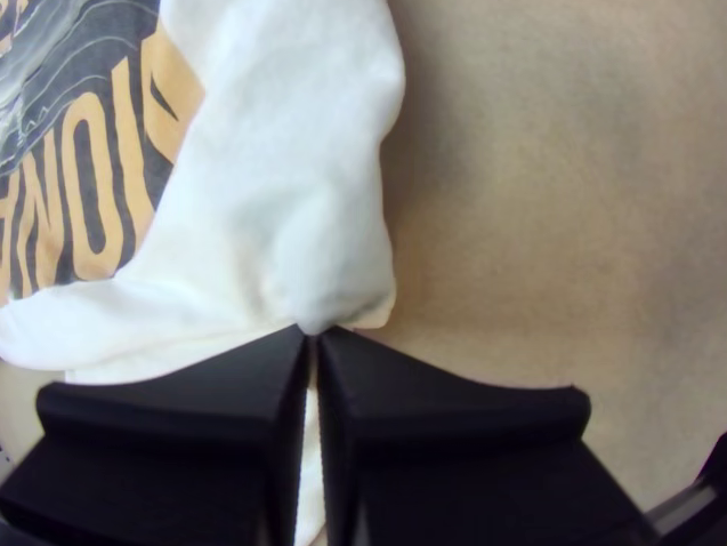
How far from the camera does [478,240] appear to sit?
11.2 centimetres

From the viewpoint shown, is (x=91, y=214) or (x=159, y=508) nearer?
(x=159, y=508)

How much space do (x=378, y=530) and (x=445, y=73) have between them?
0.116 m

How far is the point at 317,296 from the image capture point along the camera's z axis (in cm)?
10.6

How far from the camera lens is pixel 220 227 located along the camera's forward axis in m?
0.119

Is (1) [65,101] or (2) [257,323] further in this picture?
(1) [65,101]

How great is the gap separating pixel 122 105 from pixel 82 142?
0.137ft

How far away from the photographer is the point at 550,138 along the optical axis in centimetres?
10.1

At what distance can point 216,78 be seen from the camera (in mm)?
115

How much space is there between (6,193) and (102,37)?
0.530ft

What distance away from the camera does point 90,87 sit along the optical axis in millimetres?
159

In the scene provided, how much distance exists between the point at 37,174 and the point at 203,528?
26.7 cm

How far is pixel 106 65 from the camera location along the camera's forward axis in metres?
0.153

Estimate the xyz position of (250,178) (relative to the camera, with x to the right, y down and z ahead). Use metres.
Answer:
(-0.034, -0.029, 0.114)

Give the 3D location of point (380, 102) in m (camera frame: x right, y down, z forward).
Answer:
(0.005, -0.046, 0.099)

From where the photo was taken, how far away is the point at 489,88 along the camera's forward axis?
0.104 metres

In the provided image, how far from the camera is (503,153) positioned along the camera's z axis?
106 mm

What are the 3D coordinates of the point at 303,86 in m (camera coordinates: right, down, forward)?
(-0.017, -0.055, 0.106)

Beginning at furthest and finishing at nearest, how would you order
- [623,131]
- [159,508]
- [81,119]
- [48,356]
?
1. [48,356]
2. [81,119]
3. [623,131]
4. [159,508]

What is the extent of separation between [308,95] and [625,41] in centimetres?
10.4

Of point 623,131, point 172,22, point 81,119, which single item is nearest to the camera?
point 623,131

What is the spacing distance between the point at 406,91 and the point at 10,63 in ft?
1.160
